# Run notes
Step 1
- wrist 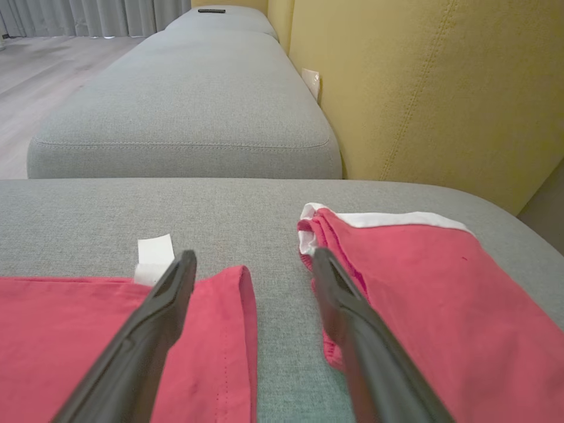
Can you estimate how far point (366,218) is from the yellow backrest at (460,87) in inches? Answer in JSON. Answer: {"value_in": 11.5}
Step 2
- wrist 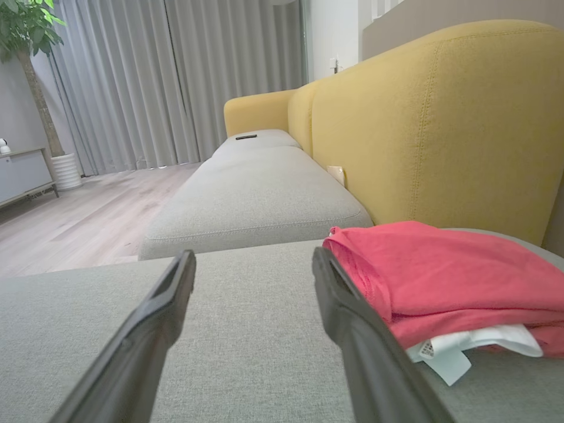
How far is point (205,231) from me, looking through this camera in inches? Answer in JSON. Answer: {"value_in": 25.3}
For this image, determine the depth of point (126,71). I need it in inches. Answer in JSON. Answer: {"value_in": 133.1}
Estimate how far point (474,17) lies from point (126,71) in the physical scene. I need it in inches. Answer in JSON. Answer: {"value_in": 144.6}
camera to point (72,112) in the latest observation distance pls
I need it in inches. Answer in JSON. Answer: {"value_in": 136.5}
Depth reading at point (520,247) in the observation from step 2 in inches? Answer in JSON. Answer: {"value_in": 11.8}
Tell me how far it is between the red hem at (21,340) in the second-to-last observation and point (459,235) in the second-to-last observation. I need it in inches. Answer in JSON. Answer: {"value_in": 11.5}
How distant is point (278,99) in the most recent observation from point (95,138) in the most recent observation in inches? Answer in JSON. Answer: {"value_in": 99.3}
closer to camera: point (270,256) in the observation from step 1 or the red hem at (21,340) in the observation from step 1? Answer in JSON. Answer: {"value": "red hem at (21,340) in the observation from step 1"}
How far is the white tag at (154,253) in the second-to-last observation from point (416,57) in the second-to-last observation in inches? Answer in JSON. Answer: {"value_in": 15.7}
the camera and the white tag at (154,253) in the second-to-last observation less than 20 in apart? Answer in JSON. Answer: {"value": true}
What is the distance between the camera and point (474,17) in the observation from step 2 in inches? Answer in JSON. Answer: {"value_in": 31.9}
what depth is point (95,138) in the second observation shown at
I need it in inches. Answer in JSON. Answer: {"value_in": 141.4}
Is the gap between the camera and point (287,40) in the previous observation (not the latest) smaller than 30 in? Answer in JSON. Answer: {"value": false}
